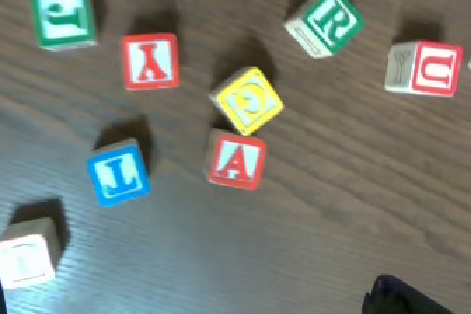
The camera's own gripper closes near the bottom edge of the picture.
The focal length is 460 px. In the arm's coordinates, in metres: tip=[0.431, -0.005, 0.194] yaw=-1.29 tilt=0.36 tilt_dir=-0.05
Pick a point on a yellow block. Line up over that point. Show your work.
Yellow block: at (250, 103)
Going straight down, the gripper lands at: (144, 165)
Gap right in the image ≈ 0.061 m
Gap up in the image ≈ 0.037 m
Image right, in the arm's axes = (cos(yaw), sin(yaw)) = (cos(-1.29), sin(-1.29)) = (0.277, -0.961)
Image up, in the arm's axes = (-sin(yaw), cos(yaw)) = (0.961, 0.277)
Move = gap right * image right + gap up * image up = 0.061 * (0.277, -0.961) + 0.037 * (0.961, 0.277) = (0.052, -0.048) m
Target = tip + move = (0.431, -0.005) + (0.052, -0.048) = (0.483, -0.053) m
Length of the move = sqrt(0.052^2 + (-0.048)^2) = 0.071 m
Already lined up (within 0.02 m)? 0.071 >= 0.02, so no
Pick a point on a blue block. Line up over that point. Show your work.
Blue block: at (115, 167)
Going straight down, the gripper lands at: (144, 165)
Gap right in the image ≈ -0.017 m
Gap up in the image ≈ 0.000 m
Image right, in the arm's axes = (cos(yaw), sin(yaw)) = (cos(-1.29), sin(-1.29)) = (0.277, -0.961)
Image up, in the arm's axes = (-sin(yaw), cos(yaw)) = (0.961, 0.277)
Move = gap right * image right + gap up * image up = -0.017 * (0.277, -0.961) + 0.000 * (0.961, 0.277) = (-0.005, 0.016) m
Target = tip + move = (0.431, -0.005) + (-0.005, 0.016) = (0.426, 0.011) m
Length of the move = sqrt((-0.005)^2 + 0.016^2) = 0.017 m
Already lined up (within 0.02 m)? 0.017 < 0.02, so yes
